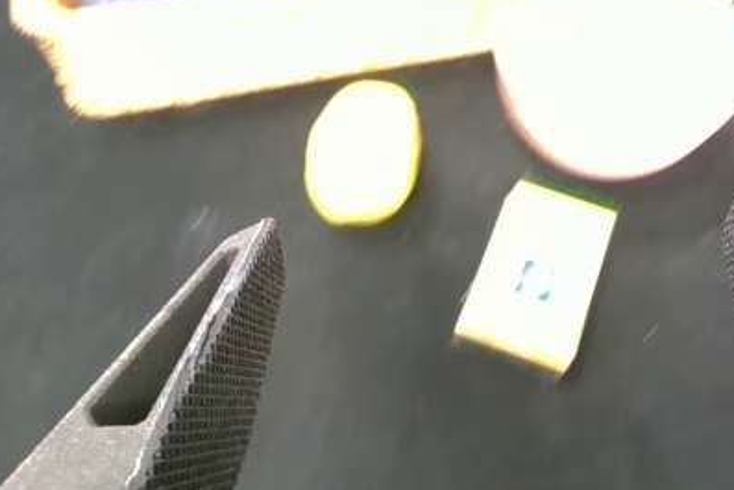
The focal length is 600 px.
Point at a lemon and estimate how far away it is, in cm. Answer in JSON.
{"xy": [363, 150], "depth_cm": 33.2}
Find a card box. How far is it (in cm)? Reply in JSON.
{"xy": [535, 276], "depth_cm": 31.7}
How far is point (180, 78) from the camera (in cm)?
38.6
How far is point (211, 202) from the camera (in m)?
0.35
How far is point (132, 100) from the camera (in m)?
0.38
